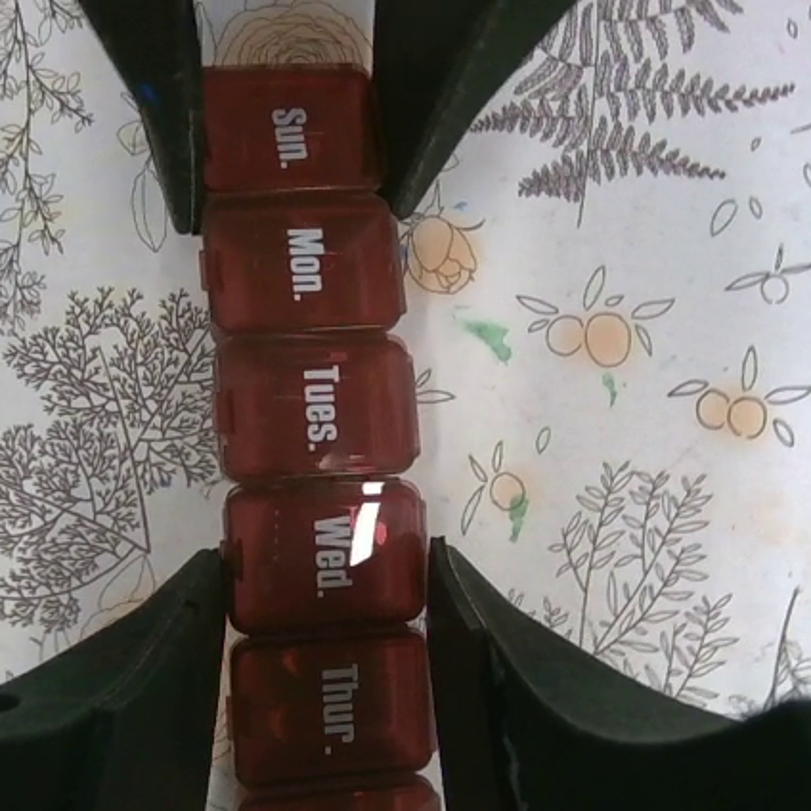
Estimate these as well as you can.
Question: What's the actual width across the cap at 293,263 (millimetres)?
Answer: 28 mm or so.

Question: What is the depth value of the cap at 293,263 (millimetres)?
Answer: 147 mm, roughly.

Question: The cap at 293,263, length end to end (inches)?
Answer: It comes to about 1.5 in.

